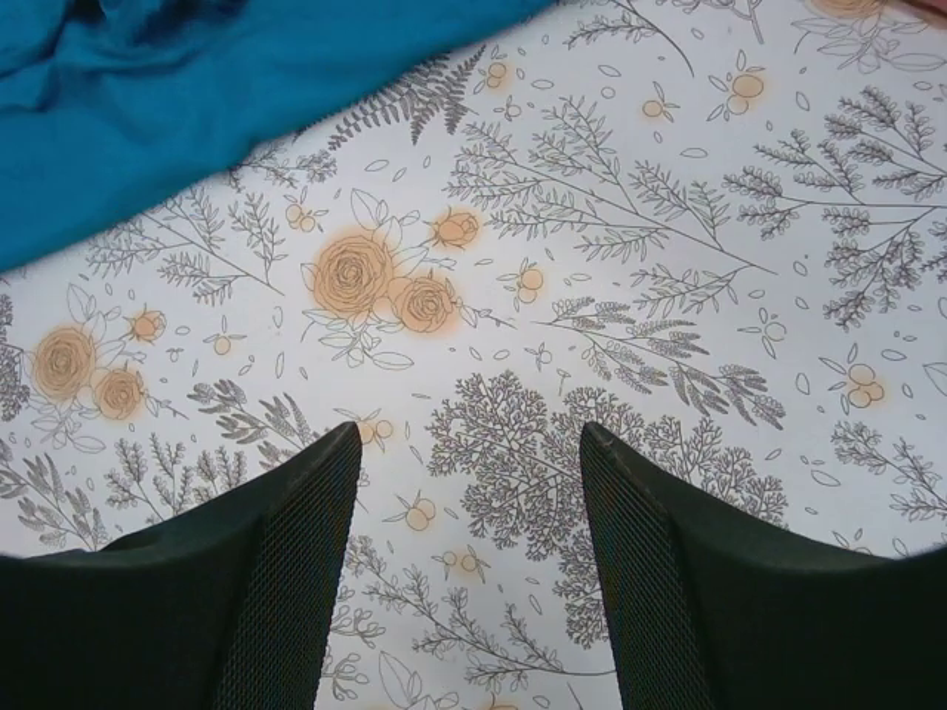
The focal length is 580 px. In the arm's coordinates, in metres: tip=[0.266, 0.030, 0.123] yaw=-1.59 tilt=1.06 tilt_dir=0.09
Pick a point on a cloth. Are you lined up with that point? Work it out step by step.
Cloth: pixel (133, 99)
Where the gripper would land, going straight down: (520, 448)
Error right in the picture: about -0.214 m
Error up in the picture: about 0.193 m
Picture right, in the arm's axes = (cos(yaw), sin(yaw)) = (cos(-1.59), sin(-1.59)) = (-0.019, -1.000)
Picture up, in the arm's axes = (-sin(yaw), cos(yaw)) = (1.000, -0.019)
Move = error right * picture right + error up * picture up = -0.214 * (-0.019, -1.000) + 0.193 * (1.000, -0.019) = (0.197, 0.210) m
New position = tip + move = (0.266, 0.030) + (0.197, 0.210) = (0.463, 0.240) m
Distance to move = sqrt(0.197^2 + 0.210^2) = 0.288 m
Lined up (within 0.02 m)? 0.288 >= 0.02, so no
